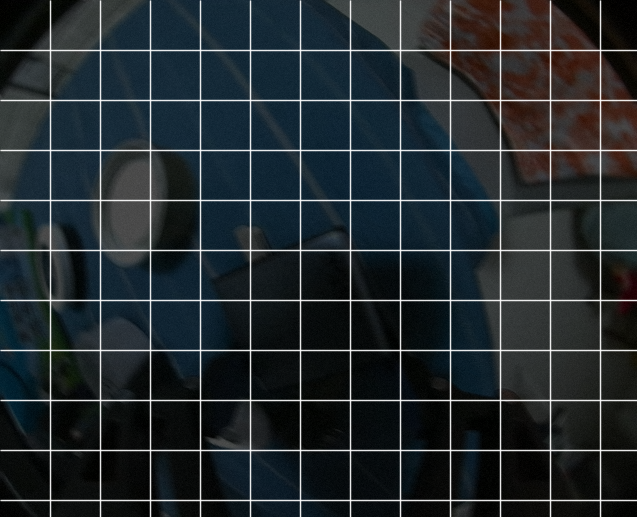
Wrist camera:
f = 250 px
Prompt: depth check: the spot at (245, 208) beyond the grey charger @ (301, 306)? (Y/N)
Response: Y

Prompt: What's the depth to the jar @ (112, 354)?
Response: 10.7 centimeters

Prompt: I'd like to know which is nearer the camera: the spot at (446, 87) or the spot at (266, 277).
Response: the spot at (266, 277)

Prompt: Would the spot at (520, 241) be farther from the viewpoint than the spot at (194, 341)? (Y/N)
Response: Y

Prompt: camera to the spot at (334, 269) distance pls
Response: 9.4 centimeters

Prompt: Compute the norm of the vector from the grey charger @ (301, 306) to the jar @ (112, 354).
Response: 12.8 centimeters

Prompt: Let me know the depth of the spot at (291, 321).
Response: 9.9 centimeters

